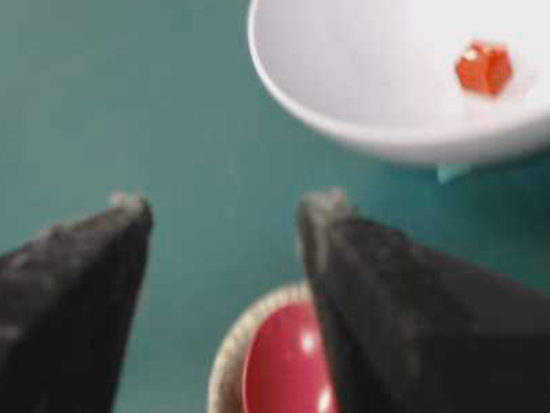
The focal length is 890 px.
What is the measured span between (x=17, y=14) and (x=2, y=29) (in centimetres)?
1.3

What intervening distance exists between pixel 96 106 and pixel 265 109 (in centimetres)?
9.8

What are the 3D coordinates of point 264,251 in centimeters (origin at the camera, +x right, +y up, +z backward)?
(-0.4, -1.7, -33.2)

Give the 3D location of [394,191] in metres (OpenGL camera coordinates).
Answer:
(0.043, 0.005, -0.324)

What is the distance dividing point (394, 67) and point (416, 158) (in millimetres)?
74

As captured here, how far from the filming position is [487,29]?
33.9 centimetres

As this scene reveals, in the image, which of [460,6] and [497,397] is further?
[460,6]

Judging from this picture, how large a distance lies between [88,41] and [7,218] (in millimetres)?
113

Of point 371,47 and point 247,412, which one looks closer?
point 247,412

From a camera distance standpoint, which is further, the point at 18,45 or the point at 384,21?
the point at 18,45

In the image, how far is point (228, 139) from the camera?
37.8 cm

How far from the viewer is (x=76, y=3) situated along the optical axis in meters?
0.49

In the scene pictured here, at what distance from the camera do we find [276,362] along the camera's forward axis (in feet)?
0.85

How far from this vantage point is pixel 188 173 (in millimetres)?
375

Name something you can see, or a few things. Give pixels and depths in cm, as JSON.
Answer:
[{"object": "spoon", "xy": [292, 397], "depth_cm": 25.6}]

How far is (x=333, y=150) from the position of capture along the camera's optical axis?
0.35 metres

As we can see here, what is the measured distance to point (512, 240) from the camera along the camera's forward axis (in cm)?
29.1

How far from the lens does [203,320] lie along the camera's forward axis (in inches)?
12.77
